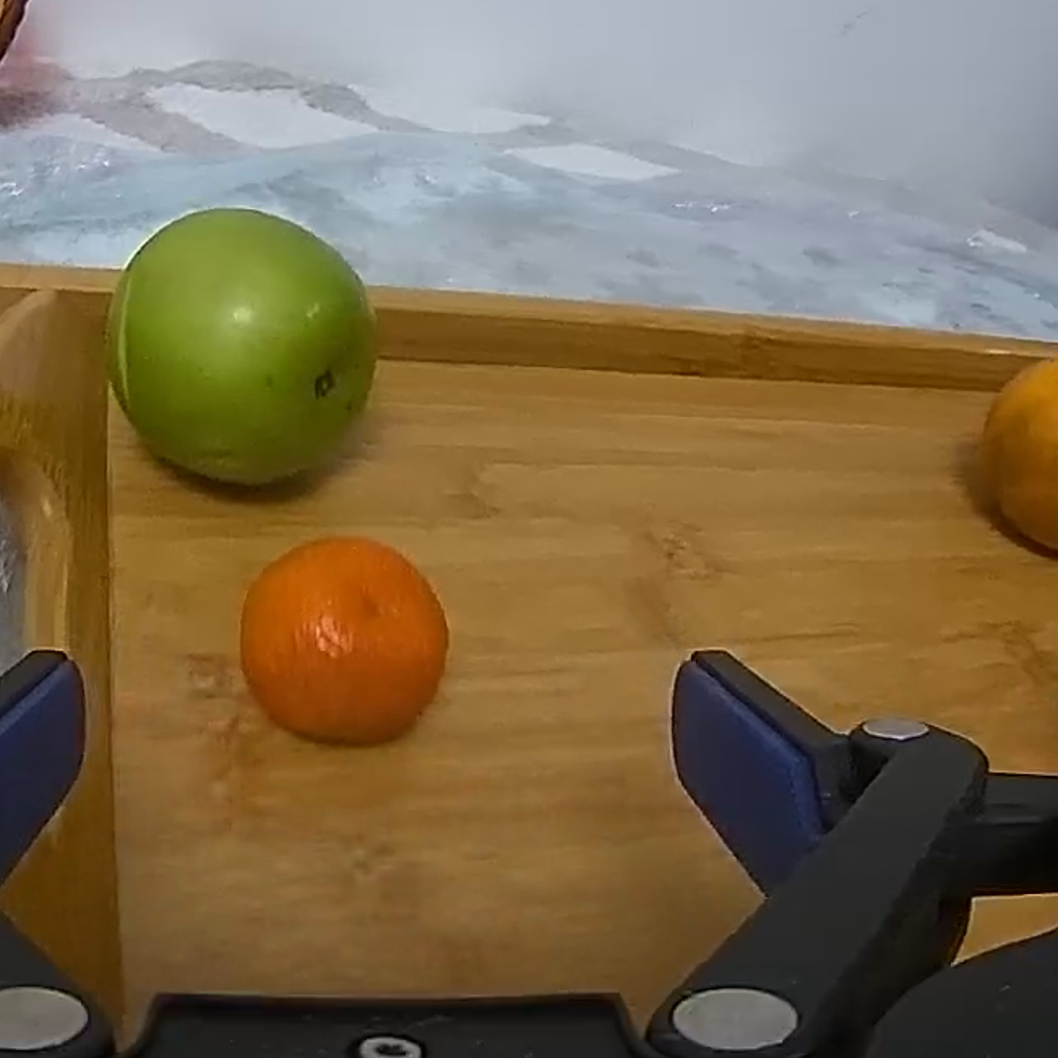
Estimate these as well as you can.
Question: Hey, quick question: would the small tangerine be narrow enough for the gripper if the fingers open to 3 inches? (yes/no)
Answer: Yes

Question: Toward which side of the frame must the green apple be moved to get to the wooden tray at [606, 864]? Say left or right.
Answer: Right

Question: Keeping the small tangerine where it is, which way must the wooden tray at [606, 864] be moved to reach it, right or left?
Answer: Left

